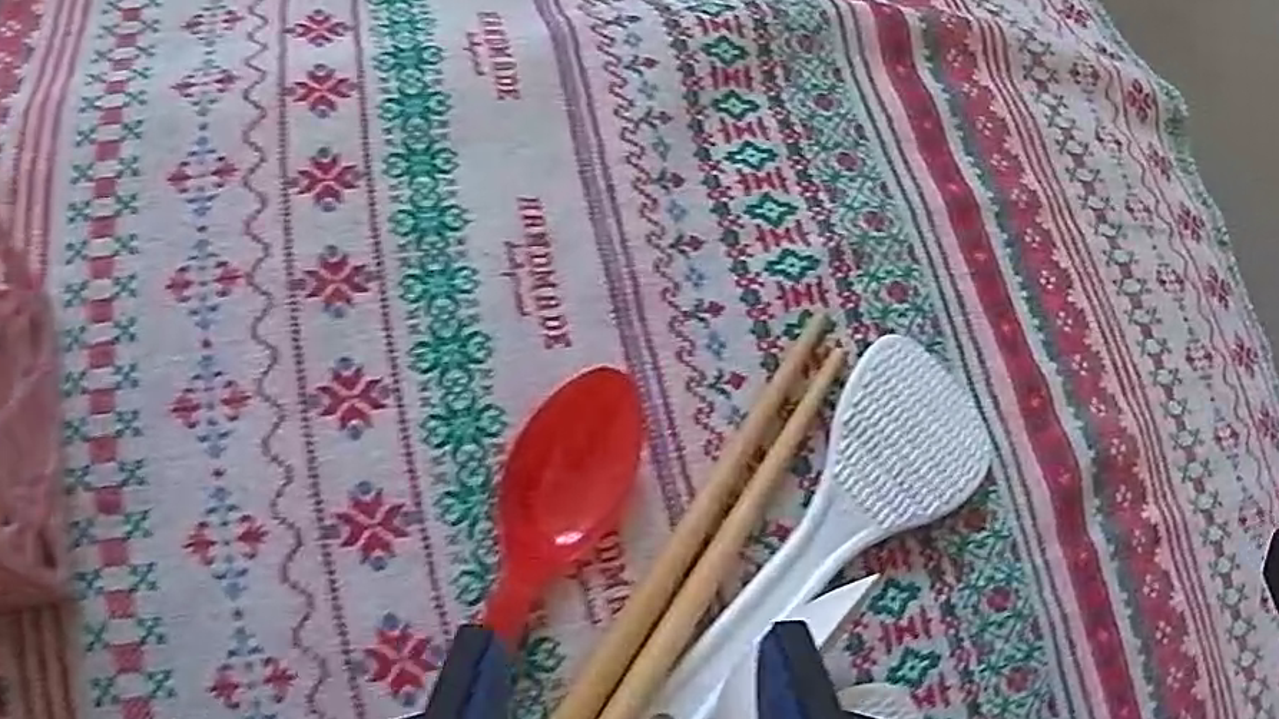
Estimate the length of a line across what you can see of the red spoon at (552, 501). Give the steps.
Physical span ~ 2.6 cm
Opposite edges: (499, 483), (614, 524)
Span in pixels = sqrt((614 - 499)**2 + (524 - 483)**2) = 122 px
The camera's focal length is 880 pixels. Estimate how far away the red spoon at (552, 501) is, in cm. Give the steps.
Distance = focal length * physical span / span in pixels = 880 * 2.6 / 122 = 18.8 cm
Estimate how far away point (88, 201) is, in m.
0.18
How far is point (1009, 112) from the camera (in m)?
0.28
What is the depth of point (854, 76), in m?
0.27
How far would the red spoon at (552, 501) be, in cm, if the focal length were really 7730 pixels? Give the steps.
Distance = focal length * physical span / span in pixels = 7730 * 2.6 / 122 = 164.7 cm
